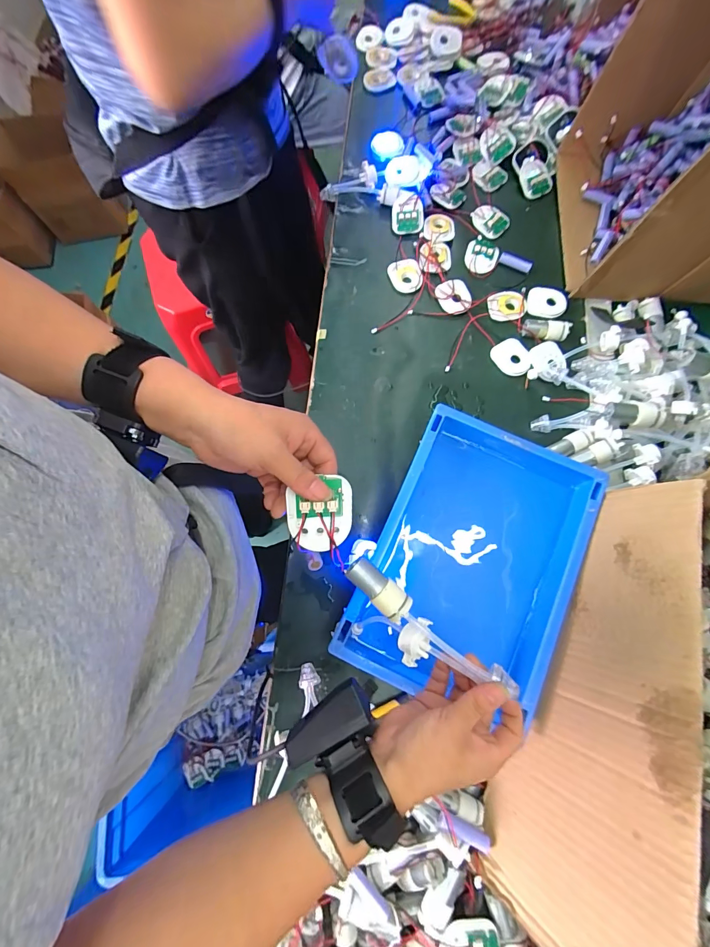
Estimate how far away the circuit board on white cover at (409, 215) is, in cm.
60.1
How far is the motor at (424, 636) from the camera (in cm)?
30.7
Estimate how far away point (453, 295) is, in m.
0.573
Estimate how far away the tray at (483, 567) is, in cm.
44.6
